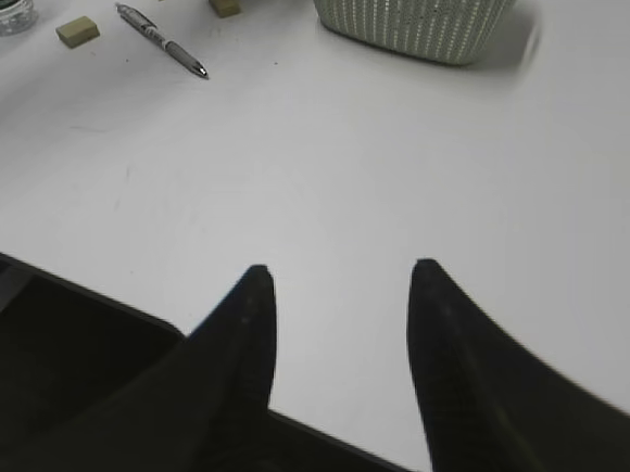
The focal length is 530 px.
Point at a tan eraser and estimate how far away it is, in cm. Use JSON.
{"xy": [80, 29], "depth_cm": 51.7}
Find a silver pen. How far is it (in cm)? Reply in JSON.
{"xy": [131, 15], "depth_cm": 53.6}
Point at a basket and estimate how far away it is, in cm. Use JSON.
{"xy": [432, 5], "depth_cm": 46.9}
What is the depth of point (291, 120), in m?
0.470
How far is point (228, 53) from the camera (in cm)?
52.2
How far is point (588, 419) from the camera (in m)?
0.065
